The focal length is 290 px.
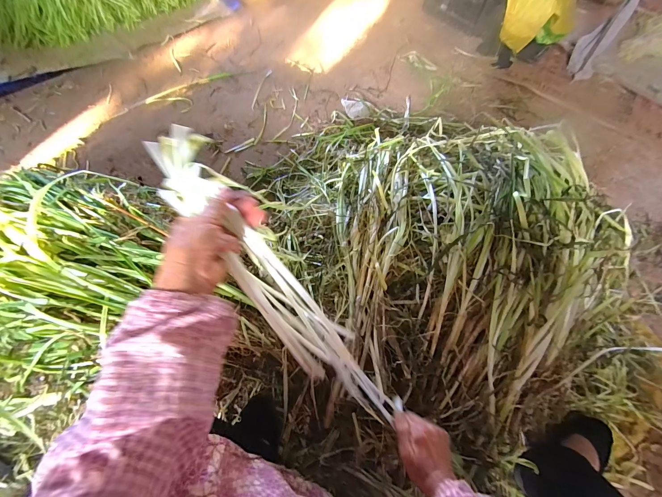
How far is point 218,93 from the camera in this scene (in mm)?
1107

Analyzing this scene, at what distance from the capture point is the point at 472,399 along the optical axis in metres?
0.542

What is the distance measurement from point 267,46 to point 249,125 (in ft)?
1.560

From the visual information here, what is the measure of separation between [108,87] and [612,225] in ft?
5.107

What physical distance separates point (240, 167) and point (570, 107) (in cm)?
134.8

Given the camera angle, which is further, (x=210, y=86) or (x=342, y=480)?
(x=210, y=86)

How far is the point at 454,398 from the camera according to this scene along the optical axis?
22.20 inches

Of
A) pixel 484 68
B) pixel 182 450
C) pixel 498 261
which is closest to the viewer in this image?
pixel 182 450

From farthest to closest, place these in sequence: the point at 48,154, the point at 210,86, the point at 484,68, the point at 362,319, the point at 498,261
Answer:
1. the point at 484,68
2. the point at 210,86
3. the point at 48,154
4. the point at 362,319
5. the point at 498,261

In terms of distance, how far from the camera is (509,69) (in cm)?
129.4

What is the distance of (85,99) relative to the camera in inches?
41.61

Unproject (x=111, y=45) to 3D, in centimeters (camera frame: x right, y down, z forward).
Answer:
(-89.2, -82.3, 119.7)

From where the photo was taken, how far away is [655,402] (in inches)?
27.13

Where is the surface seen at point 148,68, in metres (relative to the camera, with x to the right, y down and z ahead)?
(-0.701, -0.691, 1.133)

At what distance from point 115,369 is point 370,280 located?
429 mm

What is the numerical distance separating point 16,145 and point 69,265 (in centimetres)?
86.0

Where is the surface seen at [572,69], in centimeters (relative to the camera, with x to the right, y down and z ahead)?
(108.4, -80.0, 132.0)

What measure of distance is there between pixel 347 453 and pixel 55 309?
0.564 m

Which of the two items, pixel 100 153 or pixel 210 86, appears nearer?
pixel 100 153

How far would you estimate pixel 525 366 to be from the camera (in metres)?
0.517

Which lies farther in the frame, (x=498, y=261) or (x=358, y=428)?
(x=358, y=428)

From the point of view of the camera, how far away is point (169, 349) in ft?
0.797

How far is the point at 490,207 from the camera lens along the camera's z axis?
0.508 meters
